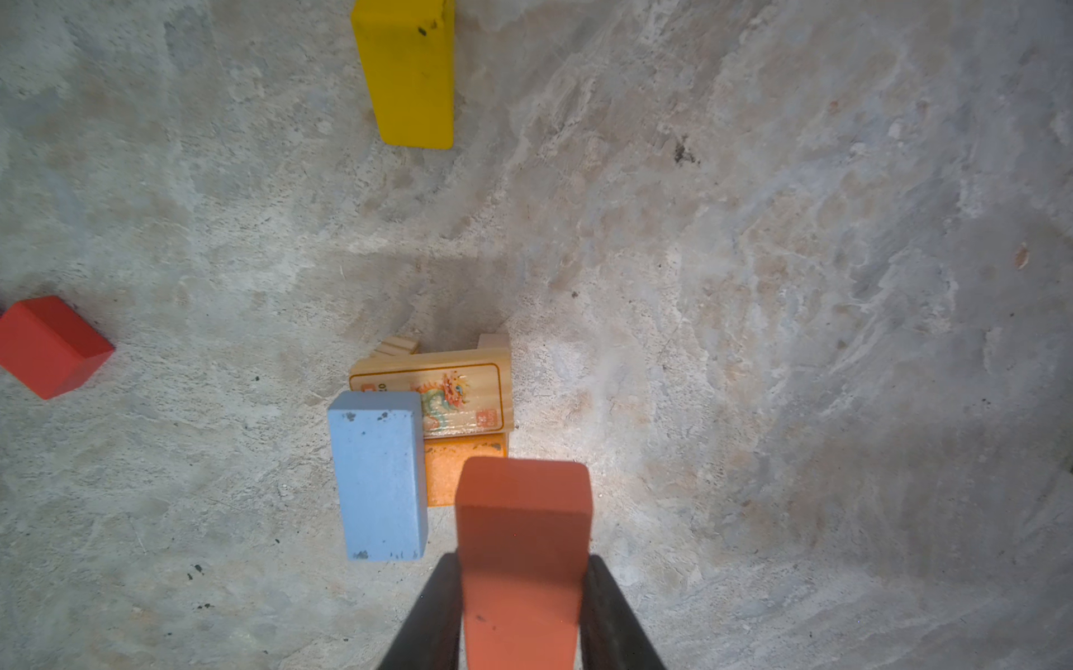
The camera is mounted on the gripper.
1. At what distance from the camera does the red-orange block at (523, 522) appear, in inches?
The depth is 3.1 inches.
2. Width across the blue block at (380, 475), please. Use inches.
The blue block at (380, 475): about 1.2 inches.
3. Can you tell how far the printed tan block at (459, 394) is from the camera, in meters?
Roughly 0.142 meters from the viewpoint.
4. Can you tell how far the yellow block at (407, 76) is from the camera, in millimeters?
Its depth is about 131 millimeters.
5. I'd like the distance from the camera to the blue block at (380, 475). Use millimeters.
That's 133 millimeters.
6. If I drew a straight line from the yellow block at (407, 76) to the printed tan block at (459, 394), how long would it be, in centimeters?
Around 10.7 centimeters.
